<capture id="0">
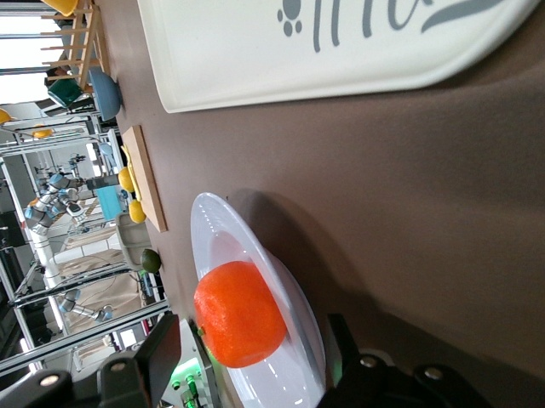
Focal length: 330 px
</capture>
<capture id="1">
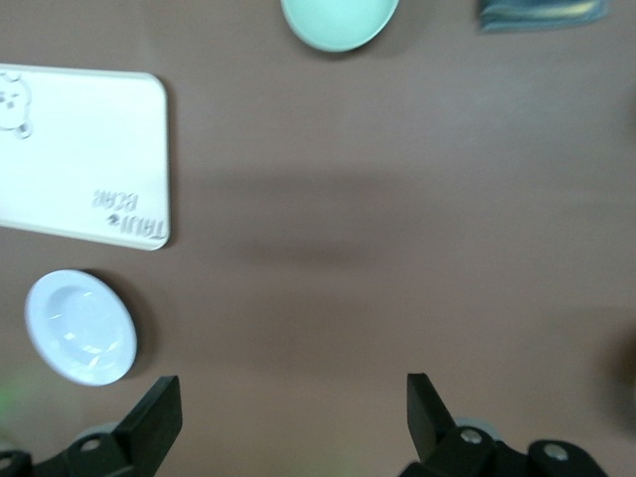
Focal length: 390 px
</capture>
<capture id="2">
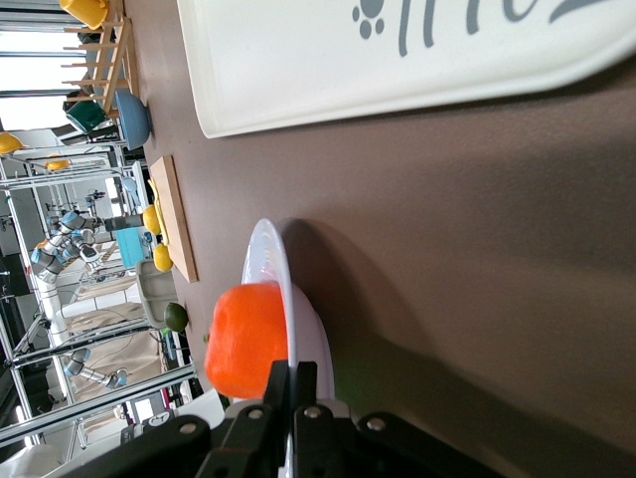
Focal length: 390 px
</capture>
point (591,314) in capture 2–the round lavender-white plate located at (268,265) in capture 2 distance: 16.2 centimeters
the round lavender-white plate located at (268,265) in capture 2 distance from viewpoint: 22.3 centimeters
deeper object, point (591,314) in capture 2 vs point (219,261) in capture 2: point (219,261) in capture 2
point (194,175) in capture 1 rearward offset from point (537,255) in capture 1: 8.6 centimeters
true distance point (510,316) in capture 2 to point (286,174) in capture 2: 16.8 centimeters
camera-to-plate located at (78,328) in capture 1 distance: 69.9 centimeters
